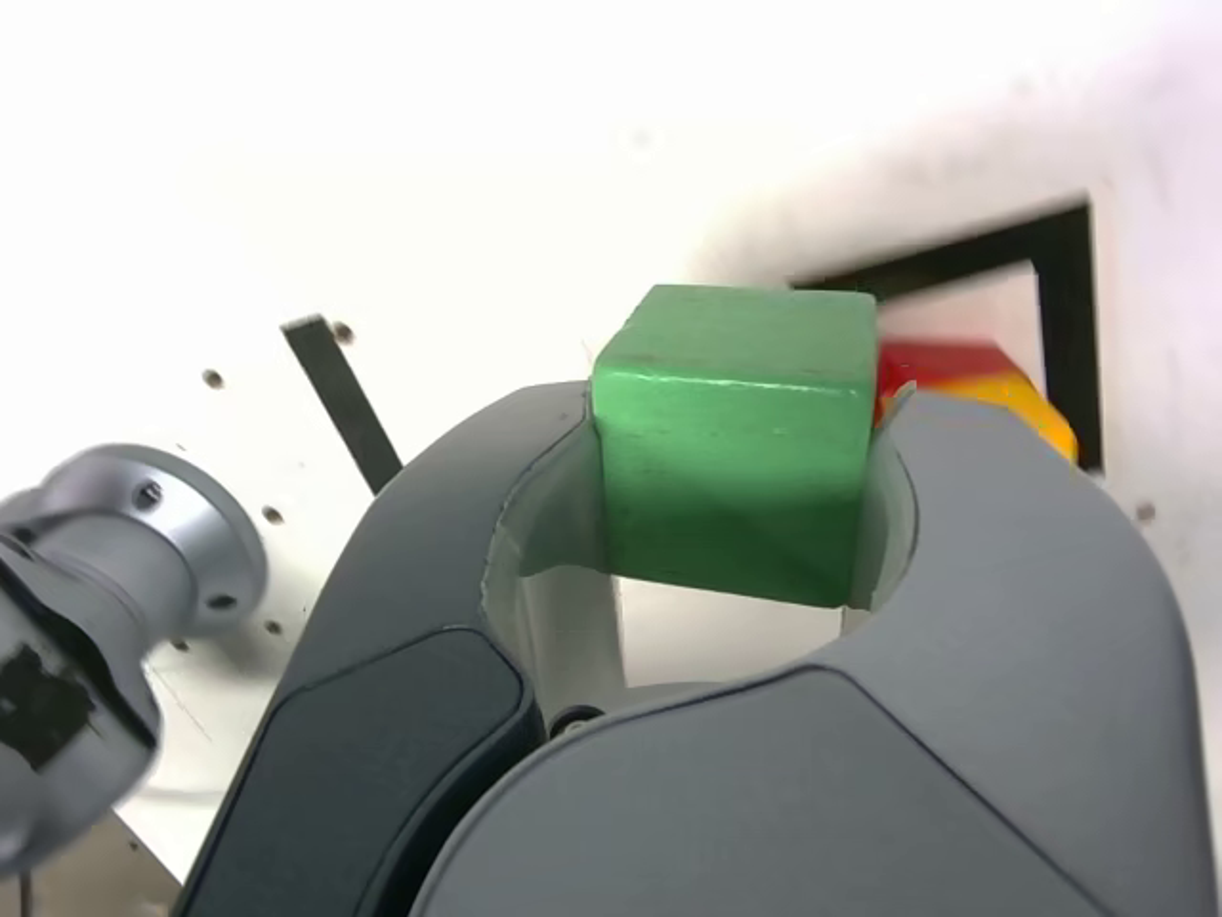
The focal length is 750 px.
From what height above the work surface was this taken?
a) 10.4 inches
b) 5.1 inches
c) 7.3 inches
a)
